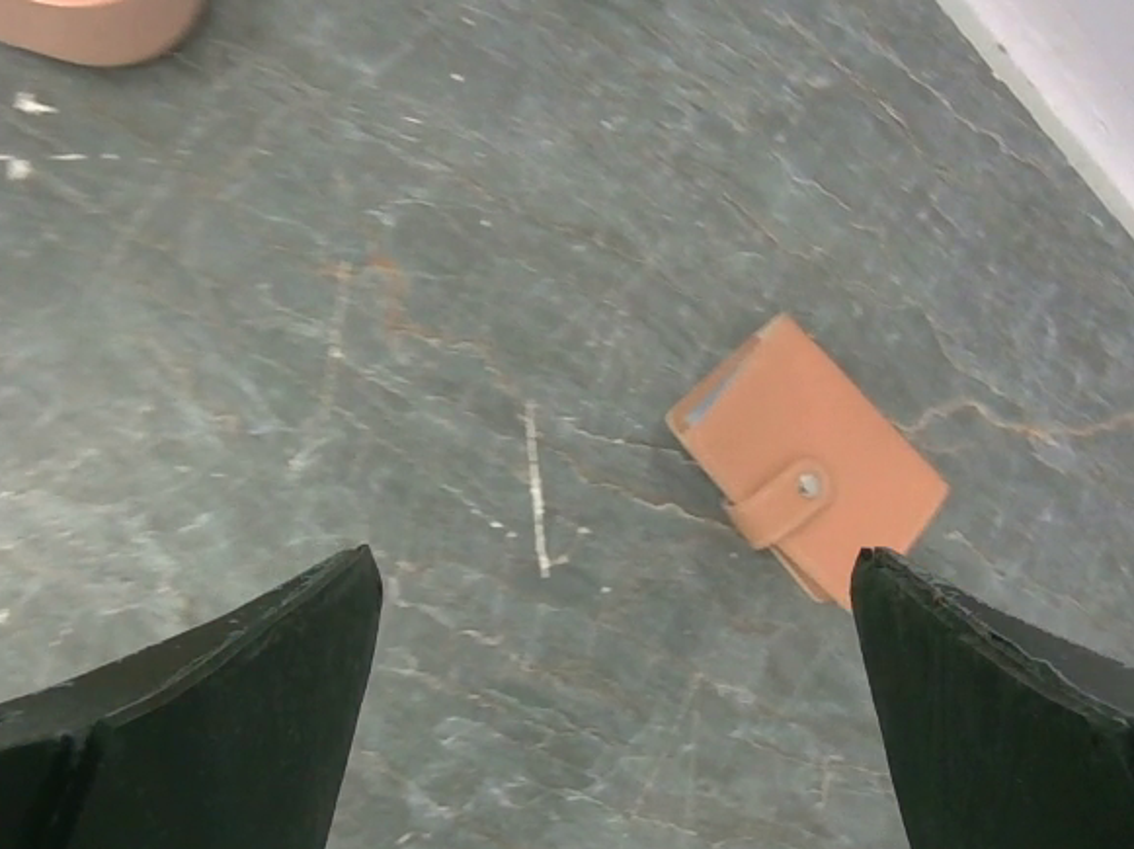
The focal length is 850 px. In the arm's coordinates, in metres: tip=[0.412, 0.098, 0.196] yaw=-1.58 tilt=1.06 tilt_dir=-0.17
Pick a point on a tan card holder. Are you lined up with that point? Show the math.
Tan card holder: at (803, 459)
Going straight down, the gripper lands at: (486, 581)
Gap right in the image ≈ 0.123 m
Gap up in the image ≈ 0.049 m
Image right, in the arm's axes = (cos(yaw), sin(yaw)) = (cos(-1.58), sin(-1.58)) = (-0.009, -1.000)
Image up, in the arm's axes = (-sin(yaw), cos(yaw)) = (1.000, -0.009)
Move = gap right * image right + gap up * image up = 0.123 * (-0.009, -1.000) + 0.049 * (1.000, -0.009) = (0.048, -0.123) m
New position = tip + move = (0.412, 0.098) + (0.048, -0.123) = (0.460, -0.025) m
Length of the move = sqrt(0.048^2 + (-0.123)^2) = 0.132 m
Lined up (within 0.02 m)? 0.132 >= 0.02, so no
